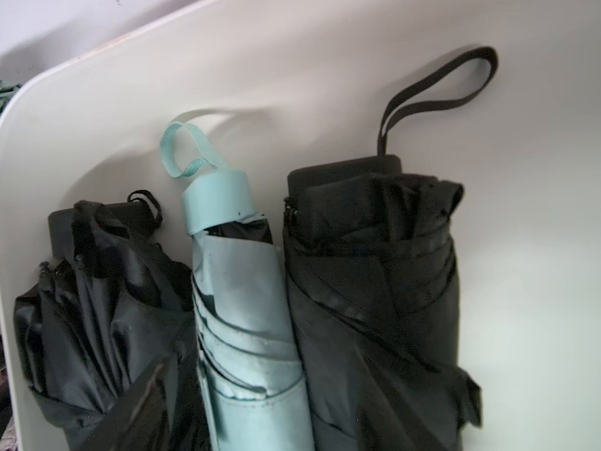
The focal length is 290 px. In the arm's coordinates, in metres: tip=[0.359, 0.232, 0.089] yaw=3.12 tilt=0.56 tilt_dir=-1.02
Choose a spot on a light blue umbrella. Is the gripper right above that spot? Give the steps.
Light blue umbrella: pixel (253, 384)
Where the gripper would land: (282, 333)
Offset right in the image ≈ -0.010 m
Offset up in the image ≈ -0.018 m
Image right, in the arm's axes = (cos(yaw), sin(yaw)) = (cos(3.12), sin(3.12)) = (-1.000, 0.022)
Image up, in the arm's axes = (-sin(yaw), cos(yaw)) = (-0.022, -1.000)
Move = offset right · image right + offset up · image up = -0.010 · (-1.000, 0.022) + (-0.018) · (-0.022, -1.000) = (0.010, 0.018) m
New position = tip + move = (0.359, 0.232) + (0.010, 0.018) = (0.369, 0.250) m
Distance to move = √(0.010² + 0.018²) = 0.021 m
Lined up (within 0.02 m)? 0.021 ≥ 0.02, so no
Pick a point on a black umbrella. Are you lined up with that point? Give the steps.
Black umbrella: pixel (368, 243)
Where the gripper would land: (282, 333)
Offset right in the image ≈ 0.033 m
Offset up in the image ≈ 0.037 m
Image right, in the arm's axes = (cos(yaw), sin(yaw)) = (cos(3.12), sin(3.12)) = (-1.000, 0.022)
Image up, in the arm's axes = (-sin(yaw), cos(yaw)) = (-0.022, -1.000)
Move = offset right · image right + offset up · image up = 0.033 · (-1.000, 0.022) + 0.037 · (-0.022, -1.000) = (-0.034, -0.036) m
New position = tip + move = (0.359, 0.232) + (-0.034, -0.036) = (0.325, 0.196) m
Distance to move = √((-0.034)² + (-0.036)²) = 0.050 m
Lined up (within 0.02 m)? 0.050 ≥ 0.02, so no
